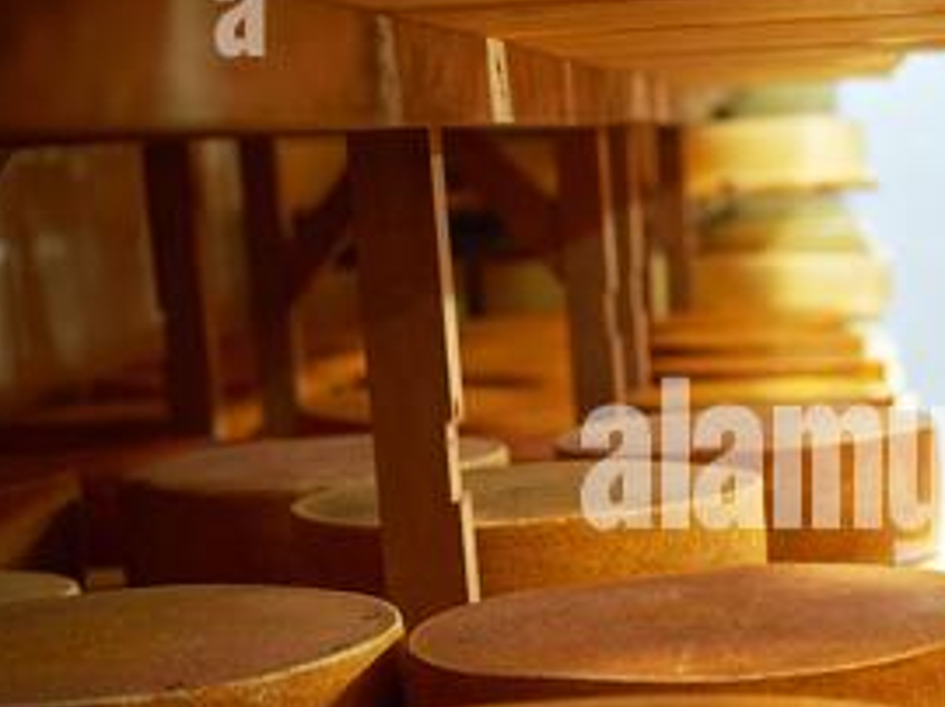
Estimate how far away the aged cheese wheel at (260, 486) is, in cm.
201.0
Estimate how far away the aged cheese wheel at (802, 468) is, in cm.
200.2
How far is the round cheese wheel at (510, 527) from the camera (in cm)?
173.9
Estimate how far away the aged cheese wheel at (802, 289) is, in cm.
427.0
